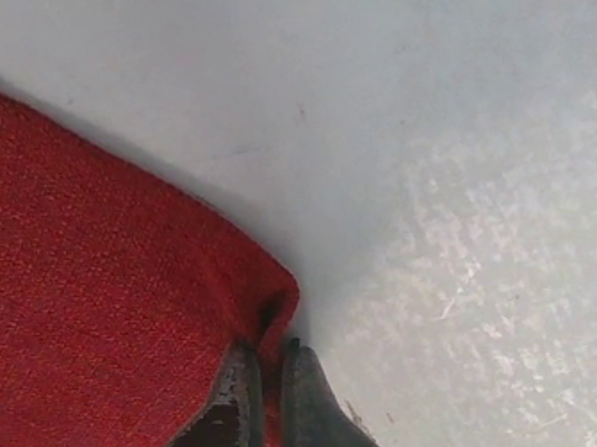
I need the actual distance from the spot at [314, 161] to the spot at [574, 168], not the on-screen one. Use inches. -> 1.6 inches
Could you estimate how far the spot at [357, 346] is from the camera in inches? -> 5.9 inches
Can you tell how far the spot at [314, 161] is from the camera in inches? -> 4.8 inches
